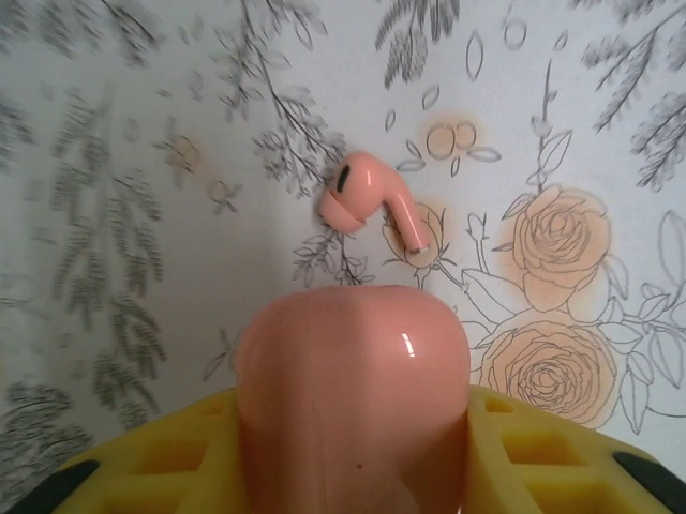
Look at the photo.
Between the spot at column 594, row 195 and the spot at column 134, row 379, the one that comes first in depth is the spot at column 594, row 195.
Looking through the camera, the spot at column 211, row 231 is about 4.8 in away.
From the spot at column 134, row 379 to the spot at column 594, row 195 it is 5.8 in.
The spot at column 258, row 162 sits 4.7 in from the camera.
